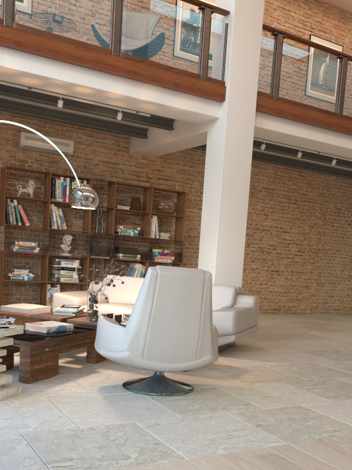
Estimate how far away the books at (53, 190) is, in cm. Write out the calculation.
Edge pixels: (53, 178), (52, 200)
Real size ≈ 35.6 cm
Apparent size = √((53 − 52)² + (200 − 178)²) = 22 px
Focal length ≈ 560 px
Depth = focal length × real size ÷ apparent size = 560 × 35.6 ÷ 22 = 906.2 cm
